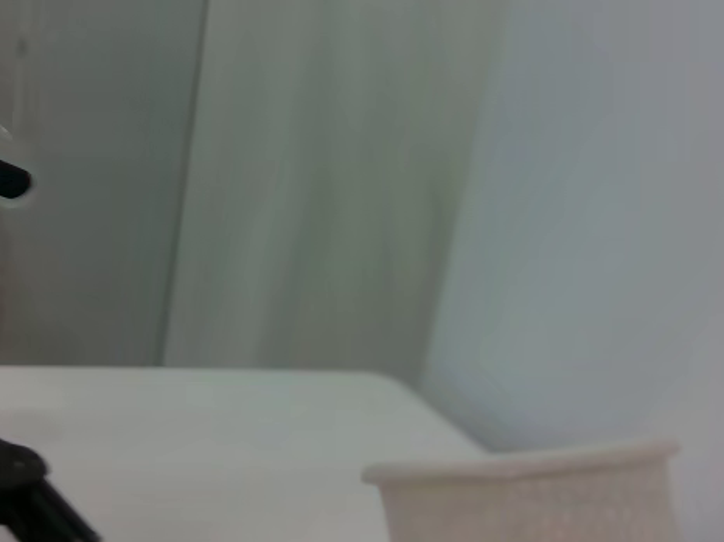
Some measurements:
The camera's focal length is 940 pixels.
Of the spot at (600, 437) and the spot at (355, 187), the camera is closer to the spot at (600, 437).
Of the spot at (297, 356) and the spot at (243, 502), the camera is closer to the spot at (243, 502).
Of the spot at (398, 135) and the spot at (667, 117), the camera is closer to the spot at (667, 117).
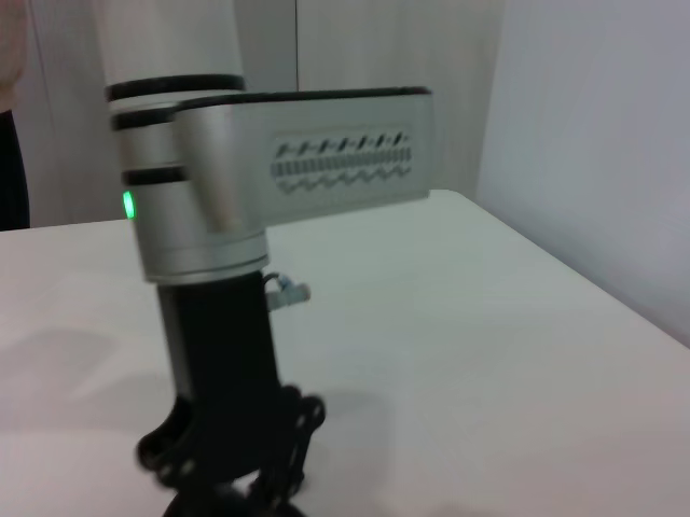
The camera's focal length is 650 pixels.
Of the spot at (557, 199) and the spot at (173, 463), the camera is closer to the spot at (173, 463).
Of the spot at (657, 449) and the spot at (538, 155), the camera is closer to the spot at (657, 449).
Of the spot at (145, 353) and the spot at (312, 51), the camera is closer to the spot at (145, 353).
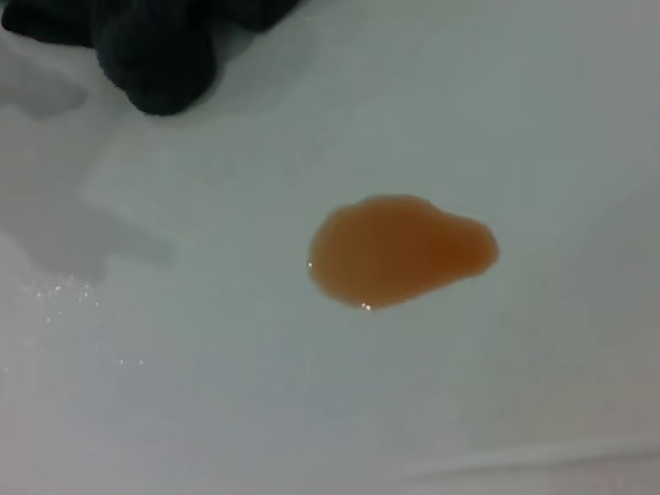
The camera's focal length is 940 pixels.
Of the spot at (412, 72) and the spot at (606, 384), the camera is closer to the spot at (606, 384).
